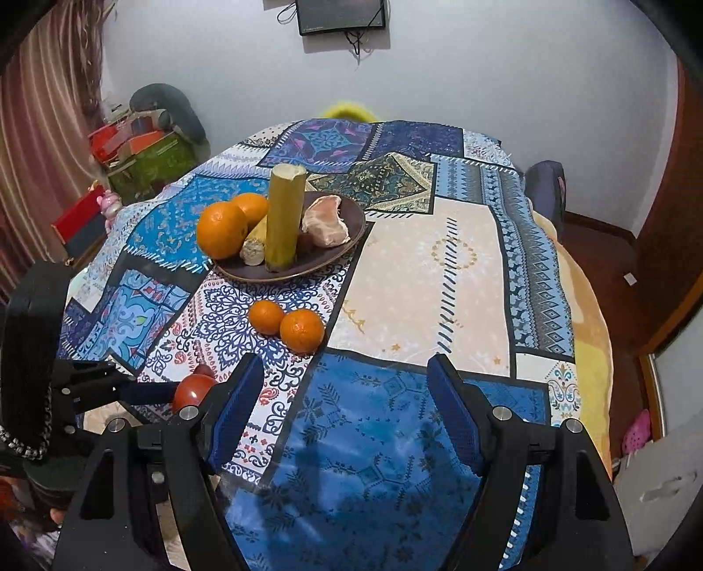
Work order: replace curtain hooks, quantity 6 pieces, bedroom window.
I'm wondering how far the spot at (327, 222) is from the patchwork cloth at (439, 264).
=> 13.5 centimetres
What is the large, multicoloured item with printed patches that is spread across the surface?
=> A patchwork cloth
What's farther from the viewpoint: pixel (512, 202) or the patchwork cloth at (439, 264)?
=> pixel (512, 202)
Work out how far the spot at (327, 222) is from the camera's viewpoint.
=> 30.8 centimetres
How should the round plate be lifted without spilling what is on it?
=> Keep it level and lift it slowly, supporting it firmly by the rim or from beneath.
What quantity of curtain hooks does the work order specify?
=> 6 pieces
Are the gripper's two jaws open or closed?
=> Open
